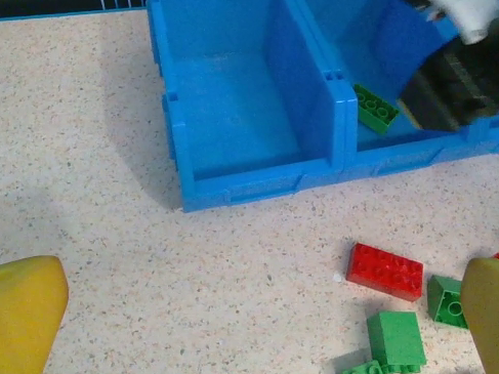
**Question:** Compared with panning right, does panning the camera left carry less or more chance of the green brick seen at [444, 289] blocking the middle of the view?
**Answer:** less

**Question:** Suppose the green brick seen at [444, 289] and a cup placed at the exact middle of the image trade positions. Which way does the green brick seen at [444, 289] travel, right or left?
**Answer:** left

